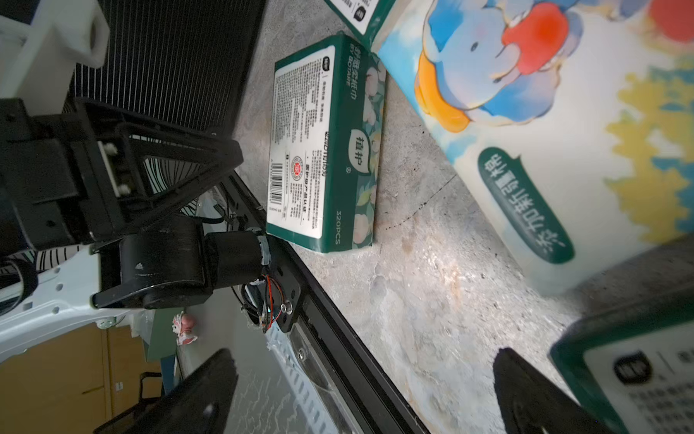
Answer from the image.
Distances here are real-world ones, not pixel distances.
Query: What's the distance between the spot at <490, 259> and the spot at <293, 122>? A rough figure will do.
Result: 0.17 m
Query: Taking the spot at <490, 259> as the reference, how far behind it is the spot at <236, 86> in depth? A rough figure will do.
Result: 0.23 m
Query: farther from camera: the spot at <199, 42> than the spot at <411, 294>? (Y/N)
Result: Y
